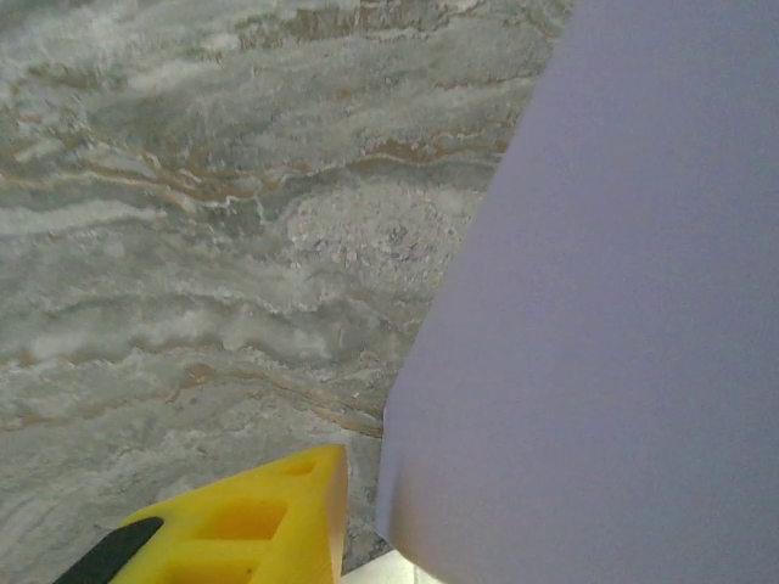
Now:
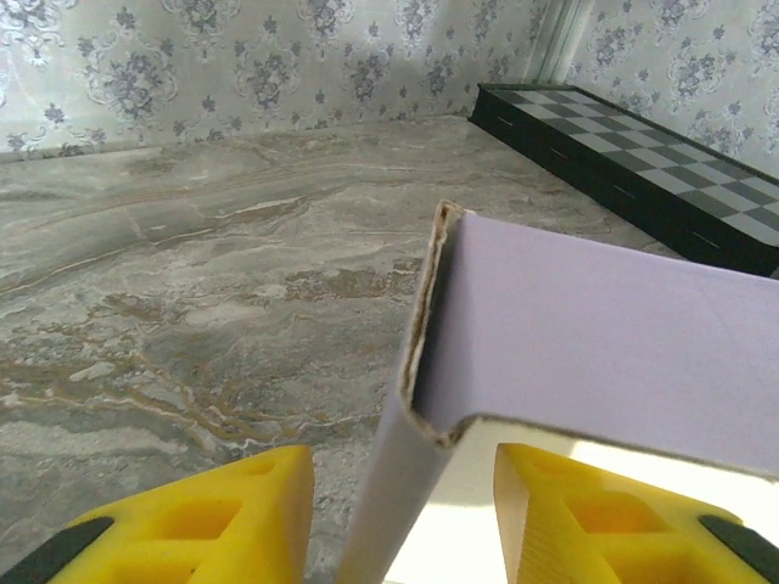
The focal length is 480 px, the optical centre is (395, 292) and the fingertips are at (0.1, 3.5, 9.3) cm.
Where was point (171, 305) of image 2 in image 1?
[106, 71]
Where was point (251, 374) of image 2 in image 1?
[217, 133]
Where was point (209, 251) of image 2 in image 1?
[135, 3]
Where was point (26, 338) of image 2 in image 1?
out of view
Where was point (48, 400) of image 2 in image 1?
[2, 185]
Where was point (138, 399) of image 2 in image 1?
[99, 172]
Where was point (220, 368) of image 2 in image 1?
[182, 131]
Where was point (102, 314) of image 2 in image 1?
[29, 88]
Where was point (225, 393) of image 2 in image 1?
[194, 155]
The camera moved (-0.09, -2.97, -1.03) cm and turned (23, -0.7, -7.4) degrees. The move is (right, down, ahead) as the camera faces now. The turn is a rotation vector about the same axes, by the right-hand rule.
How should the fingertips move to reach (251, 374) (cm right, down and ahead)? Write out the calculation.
Same point in image 1: (217, 133)
Lens distortion: small
Without the rotation = (217, 133) rotated by (-23, 0.7, 7.4) degrees = (242, 311)
Parallax in y = 311 − 374 = -63 px
Pixels from centre = 311 − 292 = 19 px
Depth = (focal length × move down − pixels from centre × move ahead) / parallax = (480 × (-2.97) − 19 × (-1.03)) / (-63) = (-1425.6 − (-19.57)) / (-63) = -1406.03 / (-63) = 22.3 cm
Right of the camera = (x − centre x) × depth / focal length = (251 − 395) × 22.3 / 480 = -6.7 cm
Down from the camera = (y − centre y) × depth / focal length = (374 − 292) × 22.3 / 480 = 3.8 cm
Offset = (right, down, depth) − fingertips = (-6.7, 3.8, 22.3) − (0.1, 3.5, 9.3) = (-6.8, 0.3, 13.0) cm
Would closing now pinch that exact spot? no
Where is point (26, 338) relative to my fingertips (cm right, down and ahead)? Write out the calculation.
Same point in image 1: out of view, so can't triangulate
Depth ≈ 20.9 cm
Right of the camera ≈ -16.3 cm
Down from the camera ≈ 2.0 cm
Offset = (right, down, depth) − fingertips = (-16.3, 2.0, 20.9) − (0.1, 3.5, 9.3) = (-16.4, -1.5, 11.6) cm
Would closing now pinch that exact spot? no
